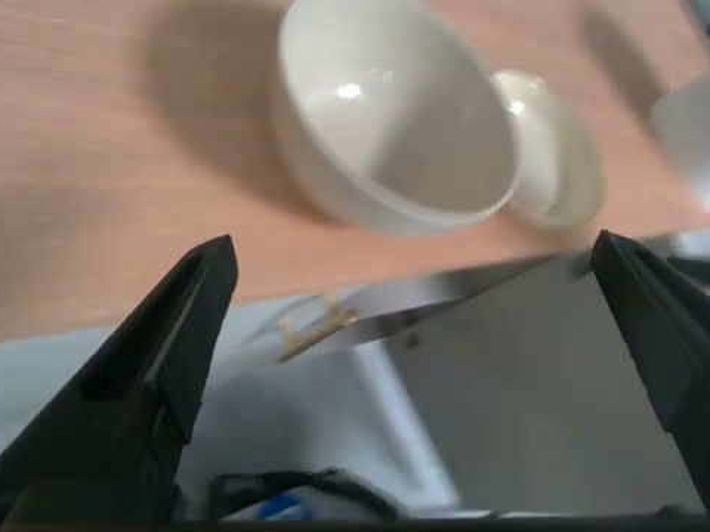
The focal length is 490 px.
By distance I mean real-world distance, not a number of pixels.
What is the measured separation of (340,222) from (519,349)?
0.590m

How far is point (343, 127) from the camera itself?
27.4cm

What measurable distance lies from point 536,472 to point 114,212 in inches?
31.17

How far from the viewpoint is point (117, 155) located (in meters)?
0.212

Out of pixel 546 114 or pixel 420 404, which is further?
pixel 420 404

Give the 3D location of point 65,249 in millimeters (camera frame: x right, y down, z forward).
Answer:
(-109, -6, 188)

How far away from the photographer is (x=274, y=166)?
0.249 m

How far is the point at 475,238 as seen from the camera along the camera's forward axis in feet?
1.000

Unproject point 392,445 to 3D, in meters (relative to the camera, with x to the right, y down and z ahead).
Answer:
(0.092, 0.426, 1.130)

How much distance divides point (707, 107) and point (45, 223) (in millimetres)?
628

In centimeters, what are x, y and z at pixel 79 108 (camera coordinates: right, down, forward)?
(-11.7, -6.7, 21.2)

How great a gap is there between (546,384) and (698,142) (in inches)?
15.55

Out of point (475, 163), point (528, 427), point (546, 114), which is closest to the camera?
point (475, 163)

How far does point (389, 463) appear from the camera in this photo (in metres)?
1.114

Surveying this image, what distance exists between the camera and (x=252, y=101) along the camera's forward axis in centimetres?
25.8

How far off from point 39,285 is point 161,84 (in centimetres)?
11.2

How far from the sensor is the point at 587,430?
680 mm

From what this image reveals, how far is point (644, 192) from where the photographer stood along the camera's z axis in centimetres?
45.9

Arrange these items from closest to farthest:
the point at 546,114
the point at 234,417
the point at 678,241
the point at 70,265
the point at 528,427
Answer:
the point at 70,265 → the point at 546,114 → the point at 678,241 → the point at 528,427 → the point at 234,417

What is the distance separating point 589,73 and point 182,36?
42.4cm

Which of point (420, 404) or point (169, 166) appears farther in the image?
point (420, 404)

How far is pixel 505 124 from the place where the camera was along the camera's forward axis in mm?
255

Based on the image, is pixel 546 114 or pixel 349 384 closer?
pixel 546 114
